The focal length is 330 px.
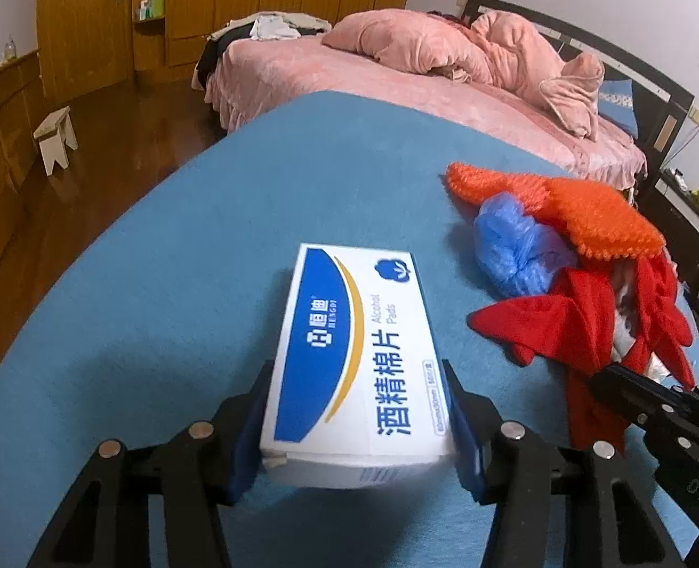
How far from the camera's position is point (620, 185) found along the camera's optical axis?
105.9 cm

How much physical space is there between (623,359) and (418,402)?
0.511 feet

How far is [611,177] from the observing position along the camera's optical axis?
959 millimetres

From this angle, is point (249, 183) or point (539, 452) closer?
point (539, 452)

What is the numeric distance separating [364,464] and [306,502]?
52 mm

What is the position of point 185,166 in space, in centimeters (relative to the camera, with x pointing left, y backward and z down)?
(14.4, -25.0, -10.4)

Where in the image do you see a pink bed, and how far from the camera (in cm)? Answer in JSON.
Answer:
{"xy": [409, 82], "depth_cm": 71.7}

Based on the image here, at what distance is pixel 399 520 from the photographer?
106 millimetres

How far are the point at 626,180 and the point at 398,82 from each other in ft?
4.093

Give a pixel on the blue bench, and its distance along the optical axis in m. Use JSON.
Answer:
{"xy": [168, 259], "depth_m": 0.179}

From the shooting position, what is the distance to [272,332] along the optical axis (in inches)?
6.24

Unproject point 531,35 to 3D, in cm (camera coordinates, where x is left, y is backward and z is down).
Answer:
(-69.4, -84.8, -97.0)

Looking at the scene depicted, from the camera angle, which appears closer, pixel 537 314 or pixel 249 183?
pixel 537 314

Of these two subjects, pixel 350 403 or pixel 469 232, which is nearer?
pixel 350 403

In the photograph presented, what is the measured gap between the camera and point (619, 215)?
156mm

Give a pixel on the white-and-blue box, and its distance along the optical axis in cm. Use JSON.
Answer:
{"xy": [355, 354], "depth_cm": 10.6}

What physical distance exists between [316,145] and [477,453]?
0.296 metres

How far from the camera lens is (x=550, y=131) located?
2.482 ft

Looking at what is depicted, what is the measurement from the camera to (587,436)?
129mm

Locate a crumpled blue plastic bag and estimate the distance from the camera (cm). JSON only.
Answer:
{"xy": [514, 250], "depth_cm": 18.1}

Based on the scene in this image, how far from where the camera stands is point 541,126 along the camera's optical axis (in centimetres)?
75.4
